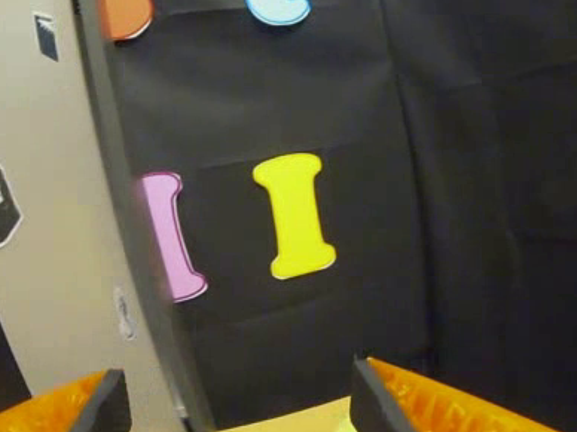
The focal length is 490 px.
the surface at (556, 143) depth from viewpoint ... 69.1 cm
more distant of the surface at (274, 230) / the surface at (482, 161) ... the surface at (274, 230)
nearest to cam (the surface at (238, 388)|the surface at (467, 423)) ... the surface at (467, 423)
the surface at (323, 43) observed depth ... 99.5 cm
